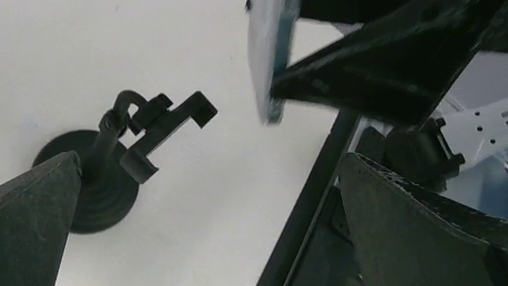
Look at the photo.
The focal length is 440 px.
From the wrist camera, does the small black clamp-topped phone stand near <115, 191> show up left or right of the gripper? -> Left
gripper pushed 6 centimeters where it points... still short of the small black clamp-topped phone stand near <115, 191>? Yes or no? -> Yes
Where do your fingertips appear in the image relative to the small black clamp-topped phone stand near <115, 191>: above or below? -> Above
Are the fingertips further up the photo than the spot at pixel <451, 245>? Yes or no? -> Yes
